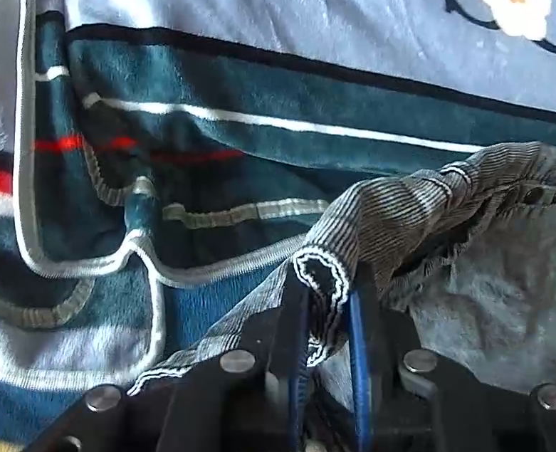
For the surface at 315,280 versus the surface at 384,150, closer to the camera is the surface at 315,280.
The surface at 185,216 has a depth from the camera of 0.24 meters.
The z-distance from the camera to the surface at 392,64 is 0.24 meters.
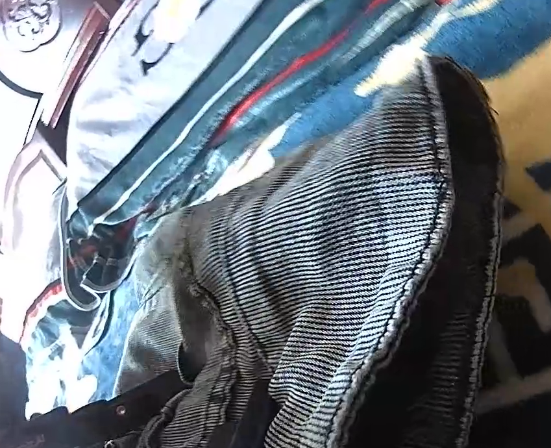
For the surface at 6,180 versus the surface at 335,186, closer to the camera is the surface at 335,186.
The surface at 309,345 has a depth from the camera of 0.09 meters.
The z-distance from the camera to the surface at 333,370 is 0.08 meters.
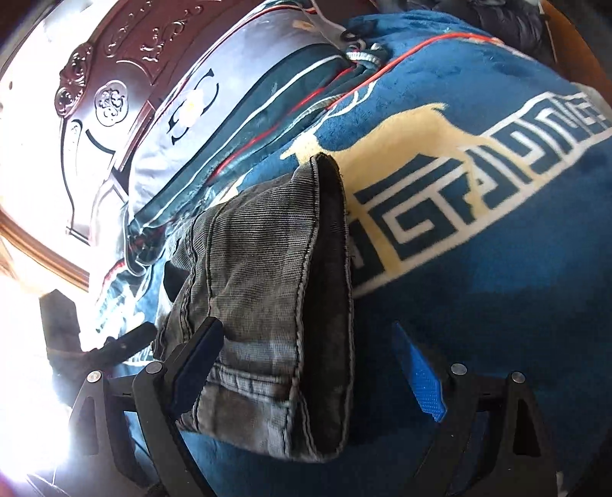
For the surface at 390,279 versus the surface at 235,90, closer to the camera is the surface at 390,279.
The surface at 215,290 has a depth from the camera of 0.13 meters.
The z-distance from the camera to the surface at 344,431 is 0.08 meters.
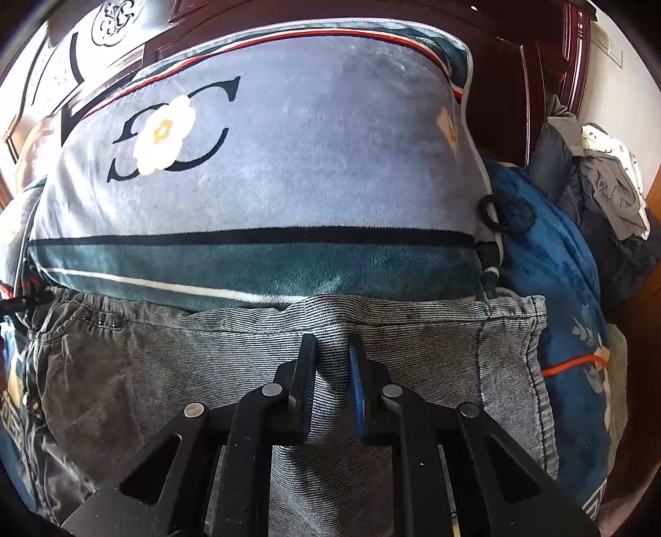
The surface at 369,187 has a depth from the camera of 0.15 meters.
The z-distance from the camera to the surface at 286,292 is 0.16 meters.
